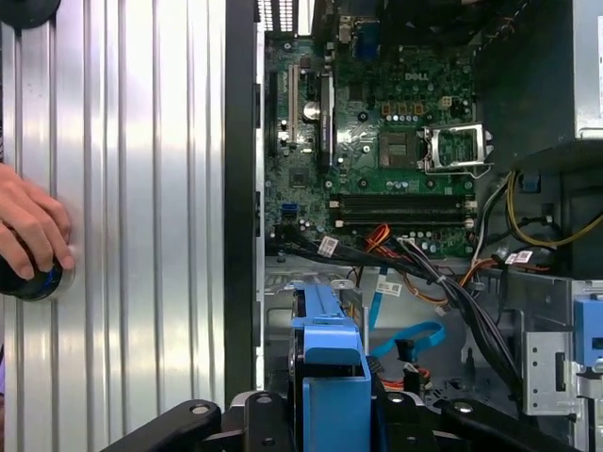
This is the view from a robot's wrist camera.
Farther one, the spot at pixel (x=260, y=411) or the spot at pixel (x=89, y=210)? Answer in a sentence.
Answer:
It would be the spot at pixel (x=89, y=210).
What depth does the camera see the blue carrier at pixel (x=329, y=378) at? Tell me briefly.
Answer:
0.113 m from the camera.
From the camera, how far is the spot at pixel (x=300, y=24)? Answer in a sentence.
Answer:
The camera is 0.409 m from the spot at pixel (x=300, y=24).
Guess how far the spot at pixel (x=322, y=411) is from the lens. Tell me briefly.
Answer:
0.111 m or so.
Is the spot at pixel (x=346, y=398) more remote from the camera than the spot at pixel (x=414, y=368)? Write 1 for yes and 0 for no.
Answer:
0
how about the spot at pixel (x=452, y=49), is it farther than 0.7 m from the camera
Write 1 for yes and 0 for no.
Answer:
0
